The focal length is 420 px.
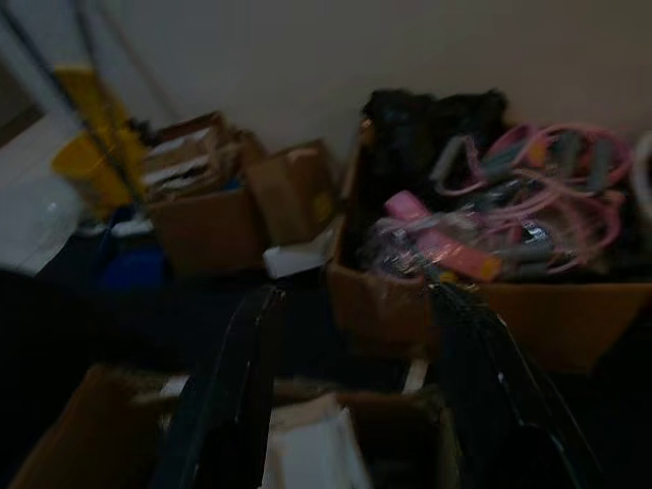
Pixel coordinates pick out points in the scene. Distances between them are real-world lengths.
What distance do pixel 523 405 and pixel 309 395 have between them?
303 millimetres

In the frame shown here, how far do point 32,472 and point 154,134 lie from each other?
0.873 m

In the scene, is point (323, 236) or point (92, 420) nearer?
point (92, 420)

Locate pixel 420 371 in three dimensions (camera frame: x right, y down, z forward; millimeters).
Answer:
(191, 269, 880)

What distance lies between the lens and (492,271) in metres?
0.628

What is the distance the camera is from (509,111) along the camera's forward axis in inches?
33.31

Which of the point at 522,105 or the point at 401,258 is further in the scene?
the point at 522,105

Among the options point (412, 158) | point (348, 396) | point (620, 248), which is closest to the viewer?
point (348, 396)

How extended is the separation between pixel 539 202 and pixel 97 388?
64.3cm

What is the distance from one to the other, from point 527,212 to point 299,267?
0.550 metres

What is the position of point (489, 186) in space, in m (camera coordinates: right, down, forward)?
(0.276, -0.098, 0.720)

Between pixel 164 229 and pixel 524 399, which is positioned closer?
pixel 524 399

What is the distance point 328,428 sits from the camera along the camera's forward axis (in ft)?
1.096

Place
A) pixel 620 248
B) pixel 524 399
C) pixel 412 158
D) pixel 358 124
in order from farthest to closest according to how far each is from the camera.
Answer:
pixel 358 124 → pixel 412 158 → pixel 620 248 → pixel 524 399

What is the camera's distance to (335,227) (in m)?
0.779

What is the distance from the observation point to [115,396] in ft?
1.249

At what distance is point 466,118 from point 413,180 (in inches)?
6.48

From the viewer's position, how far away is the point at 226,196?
949 millimetres

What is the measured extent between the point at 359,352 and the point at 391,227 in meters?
0.376

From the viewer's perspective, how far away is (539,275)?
24.71 inches

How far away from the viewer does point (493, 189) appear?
0.714m

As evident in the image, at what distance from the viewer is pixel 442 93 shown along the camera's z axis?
2.825ft

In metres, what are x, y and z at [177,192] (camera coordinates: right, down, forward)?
(-0.351, -0.120, 0.967)
